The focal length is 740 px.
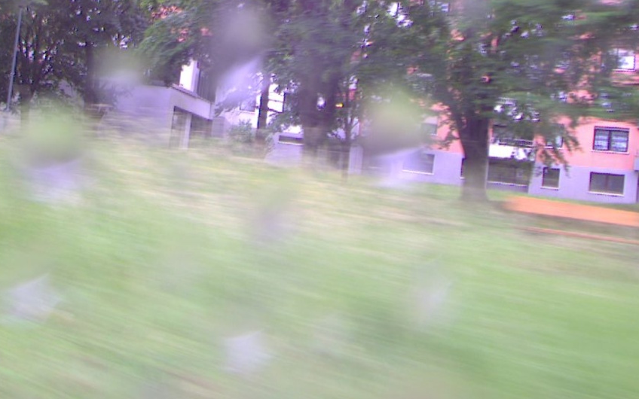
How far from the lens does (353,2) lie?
60.6 feet

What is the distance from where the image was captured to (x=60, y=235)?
671 cm

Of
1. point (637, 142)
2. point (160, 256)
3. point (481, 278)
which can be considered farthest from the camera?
point (637, 142)

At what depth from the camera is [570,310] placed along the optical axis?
18.4 ft

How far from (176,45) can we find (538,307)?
1993 centimetres

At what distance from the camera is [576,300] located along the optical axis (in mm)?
5351

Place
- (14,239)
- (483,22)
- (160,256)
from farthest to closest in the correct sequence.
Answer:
1. (483,22)
2. (14,239)
3. (160,256)

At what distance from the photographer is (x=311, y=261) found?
5745 millimetres

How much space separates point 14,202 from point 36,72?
30.5m

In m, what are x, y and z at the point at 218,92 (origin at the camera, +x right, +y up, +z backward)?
(-6.41, 6.50, -46.39)

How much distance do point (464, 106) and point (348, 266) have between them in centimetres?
2031

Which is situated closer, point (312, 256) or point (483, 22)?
point (312, 256)

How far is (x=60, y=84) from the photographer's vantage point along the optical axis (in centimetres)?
4116

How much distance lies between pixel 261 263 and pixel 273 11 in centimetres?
2503

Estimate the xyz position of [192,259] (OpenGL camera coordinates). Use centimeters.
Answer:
(-104, -47, -607)

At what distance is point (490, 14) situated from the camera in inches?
854

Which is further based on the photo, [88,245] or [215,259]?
[88,245]

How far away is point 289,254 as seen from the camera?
5.90 meters

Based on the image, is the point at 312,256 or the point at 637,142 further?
the point at 637,142

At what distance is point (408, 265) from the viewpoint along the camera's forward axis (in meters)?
4.96

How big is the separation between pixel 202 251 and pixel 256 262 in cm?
62

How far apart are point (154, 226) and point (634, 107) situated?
1097 centimetres

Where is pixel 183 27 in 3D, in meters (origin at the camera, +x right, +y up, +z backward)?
(-4.27, 5.18, -22.77)
